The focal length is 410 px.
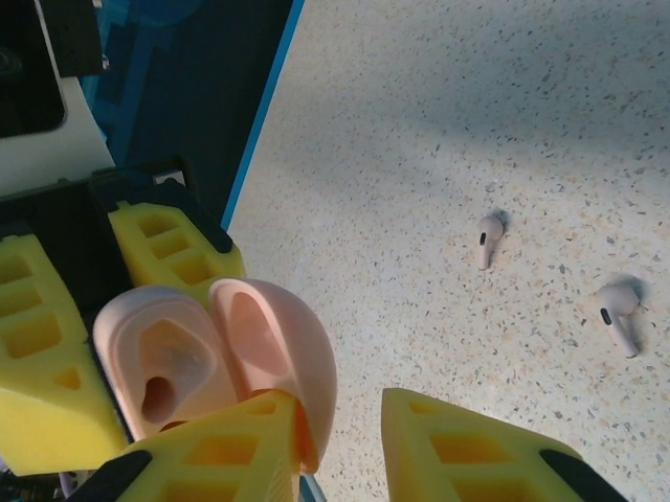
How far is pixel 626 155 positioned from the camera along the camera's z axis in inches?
7.90

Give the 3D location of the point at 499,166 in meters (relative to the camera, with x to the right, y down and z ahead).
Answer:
(0.104, -0.057, 0.261)

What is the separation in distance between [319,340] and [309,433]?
18 millimetres

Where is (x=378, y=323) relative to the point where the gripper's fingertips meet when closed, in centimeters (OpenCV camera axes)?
(3.2, 2.0, 23.5)

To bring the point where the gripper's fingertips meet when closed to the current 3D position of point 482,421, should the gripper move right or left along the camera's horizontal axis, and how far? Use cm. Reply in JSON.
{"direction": "right", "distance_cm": 2.4}

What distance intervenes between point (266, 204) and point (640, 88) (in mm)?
437

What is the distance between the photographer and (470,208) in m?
0.27

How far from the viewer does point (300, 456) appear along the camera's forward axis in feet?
0.27

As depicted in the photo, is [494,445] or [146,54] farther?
[146,54]

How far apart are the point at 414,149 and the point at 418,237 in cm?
7.7

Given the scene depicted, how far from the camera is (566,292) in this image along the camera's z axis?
0.695 ft

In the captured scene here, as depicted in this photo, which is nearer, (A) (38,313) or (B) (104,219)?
(A) (38,313)

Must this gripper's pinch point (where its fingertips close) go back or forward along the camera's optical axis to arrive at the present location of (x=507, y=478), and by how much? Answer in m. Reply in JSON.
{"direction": "back", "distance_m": 0.036}

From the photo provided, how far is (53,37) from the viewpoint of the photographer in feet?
0.39

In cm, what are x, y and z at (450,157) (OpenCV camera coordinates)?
(8.3, -7.1, 29.7)

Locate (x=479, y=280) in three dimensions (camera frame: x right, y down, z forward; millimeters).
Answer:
(90, 16, 257)

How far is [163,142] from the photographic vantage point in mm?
656

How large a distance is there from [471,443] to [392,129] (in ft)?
1.07

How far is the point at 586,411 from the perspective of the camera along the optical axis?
0.19 metres

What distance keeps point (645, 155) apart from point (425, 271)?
0.476ft

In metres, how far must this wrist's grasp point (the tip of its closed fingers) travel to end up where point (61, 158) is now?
0.12

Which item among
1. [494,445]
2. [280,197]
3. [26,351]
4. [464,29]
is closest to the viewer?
[494,445]

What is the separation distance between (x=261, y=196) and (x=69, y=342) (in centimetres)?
50.7

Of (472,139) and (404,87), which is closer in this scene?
(472,139)

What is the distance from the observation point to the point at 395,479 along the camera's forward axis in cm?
7.3

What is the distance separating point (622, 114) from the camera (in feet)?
0.68

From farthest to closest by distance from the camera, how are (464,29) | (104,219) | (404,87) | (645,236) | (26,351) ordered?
1. (404,87)
2. (464,29)
3. (645,236)
4. (104,219)
5. (26,351)
